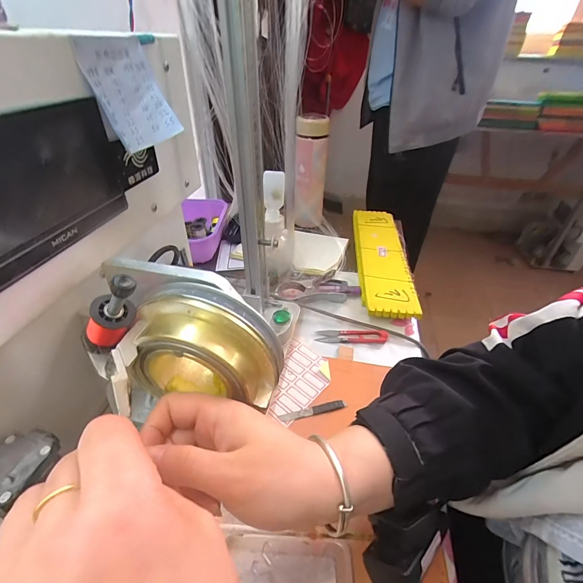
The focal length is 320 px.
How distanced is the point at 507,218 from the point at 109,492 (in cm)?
200.2

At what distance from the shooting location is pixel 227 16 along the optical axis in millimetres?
261

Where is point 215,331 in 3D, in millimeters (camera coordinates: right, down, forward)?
(-53, 28, 222)

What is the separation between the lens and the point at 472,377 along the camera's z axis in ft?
0.833

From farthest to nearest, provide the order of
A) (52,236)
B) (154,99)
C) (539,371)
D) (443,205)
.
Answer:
1. (443,205)
2. (154,99)
3. (539,371)
4. (52,236)

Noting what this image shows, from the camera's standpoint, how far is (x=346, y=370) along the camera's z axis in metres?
0.424

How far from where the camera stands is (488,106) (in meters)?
1.207

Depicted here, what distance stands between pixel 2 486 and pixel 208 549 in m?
0.181

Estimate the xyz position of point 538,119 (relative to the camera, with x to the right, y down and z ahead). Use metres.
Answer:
(1.010, -0.703, 1.311)

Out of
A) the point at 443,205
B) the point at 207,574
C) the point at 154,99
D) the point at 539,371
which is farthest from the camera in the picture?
the point at 443,205

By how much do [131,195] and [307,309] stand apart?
0.301 m

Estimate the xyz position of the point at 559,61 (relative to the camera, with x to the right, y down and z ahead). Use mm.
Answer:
(1353, -1161, 1619)

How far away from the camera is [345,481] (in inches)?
7.86

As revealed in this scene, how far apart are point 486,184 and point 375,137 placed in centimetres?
79.9

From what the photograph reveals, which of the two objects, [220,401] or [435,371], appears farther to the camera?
[435,371]

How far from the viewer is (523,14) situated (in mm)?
1340

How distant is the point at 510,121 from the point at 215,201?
52.45 inches

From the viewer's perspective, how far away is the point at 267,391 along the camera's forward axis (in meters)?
0.245

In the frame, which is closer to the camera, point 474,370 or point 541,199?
point 474,370

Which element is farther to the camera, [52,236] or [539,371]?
[539,371]

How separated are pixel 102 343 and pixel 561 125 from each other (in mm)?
1806

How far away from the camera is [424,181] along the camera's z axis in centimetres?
155.8

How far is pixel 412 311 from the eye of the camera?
477 millimetres
